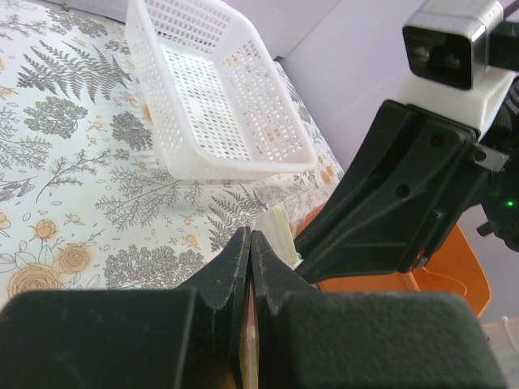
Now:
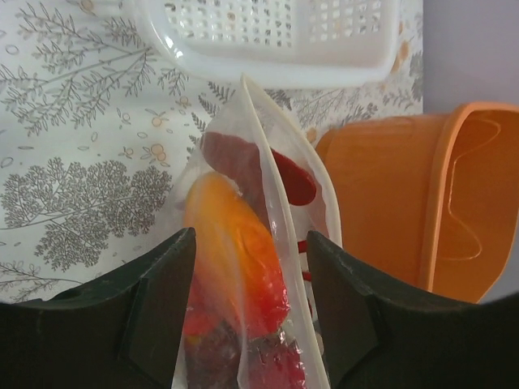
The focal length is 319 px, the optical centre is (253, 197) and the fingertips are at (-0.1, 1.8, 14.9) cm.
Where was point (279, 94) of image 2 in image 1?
[257, 202]
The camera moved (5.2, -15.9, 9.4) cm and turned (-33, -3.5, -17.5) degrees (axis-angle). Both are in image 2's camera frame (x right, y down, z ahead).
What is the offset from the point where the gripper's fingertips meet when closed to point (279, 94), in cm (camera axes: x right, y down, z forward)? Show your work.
Match in image 1: (257, 202)
Lens distortion: small
Without the rotation = (257, 202) rotated by (33, 3.5, 17.5) degrees = (309, 5)
Shift in y = 5 - 94 = -89 px
Pixels from centre = 5 - 197 = -192 px
Depth = (focal length * move down - pixels from centre * move ahead) / shift = (319 * (-15.9) - (-192) * 9.4) / (-89) = (-5072.1 - (-1804.8)) / (-89) = -3267.3 / (-89) = 36.7 cm
Right of the camera = (x - centre x) * depth / focal length = (279 - 253) * 36.7 / 319 = 3.0 cm
Down from the camera = (y - centre y) * depth / focal length = (94 - 197) * 36.7 / 319 = -11.8 cm
Offset = (right, down, depth) - fingertips = (3.0, -11.8, 36.7) - (-0.1, 1.8, 14.9) = (3.1, -13.6, 21.8) cm
Between the fingers? no
